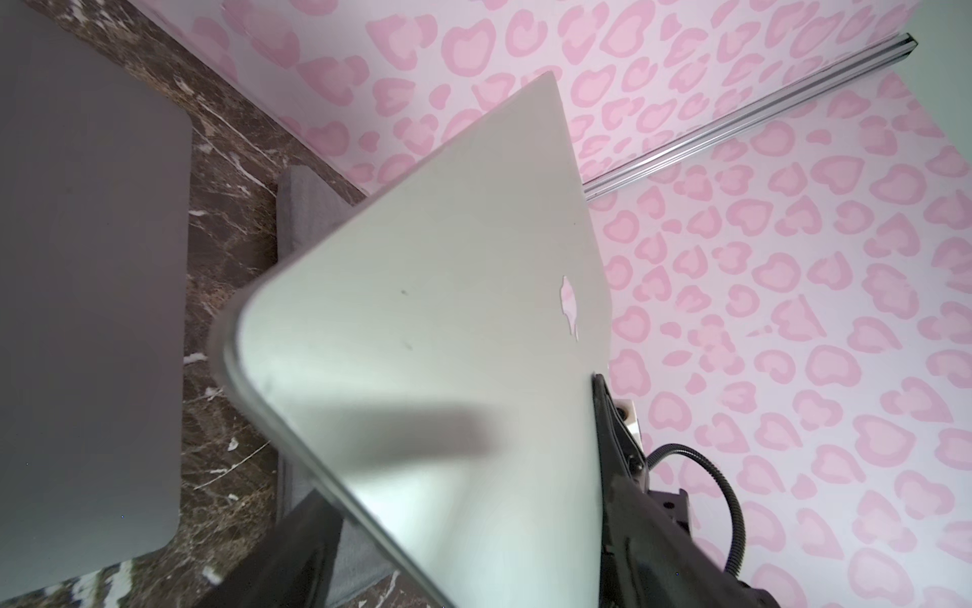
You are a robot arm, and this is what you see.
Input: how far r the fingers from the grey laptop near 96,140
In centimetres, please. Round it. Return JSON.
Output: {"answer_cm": 31}
